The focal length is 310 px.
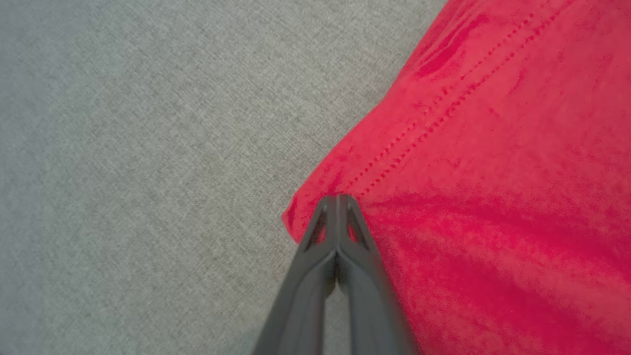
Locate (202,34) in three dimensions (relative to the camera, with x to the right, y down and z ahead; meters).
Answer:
(-0.058, -0.073, 0.159)

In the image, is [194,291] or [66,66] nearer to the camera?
[194,291]

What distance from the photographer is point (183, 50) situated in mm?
159

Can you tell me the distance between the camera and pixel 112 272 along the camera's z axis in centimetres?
14.2

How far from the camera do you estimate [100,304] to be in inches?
5.57

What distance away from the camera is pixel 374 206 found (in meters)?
0.123

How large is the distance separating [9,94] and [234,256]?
173 mm

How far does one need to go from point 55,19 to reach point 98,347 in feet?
0.615

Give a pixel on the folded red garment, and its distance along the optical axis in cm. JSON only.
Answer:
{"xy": [550, 174], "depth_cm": 11.3}

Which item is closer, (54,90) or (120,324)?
(120,324)

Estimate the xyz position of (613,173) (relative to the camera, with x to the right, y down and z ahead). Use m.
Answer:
(0.108, -0.001, 0.105)

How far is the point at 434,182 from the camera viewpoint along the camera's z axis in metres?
0.121

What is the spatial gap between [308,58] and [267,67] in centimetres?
2.0

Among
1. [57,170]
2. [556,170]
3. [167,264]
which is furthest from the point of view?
[57,170]

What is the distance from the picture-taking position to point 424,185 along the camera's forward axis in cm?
12.2

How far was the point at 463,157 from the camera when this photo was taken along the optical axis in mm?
115

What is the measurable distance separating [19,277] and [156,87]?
12.1cm

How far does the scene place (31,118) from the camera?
0.170 meters
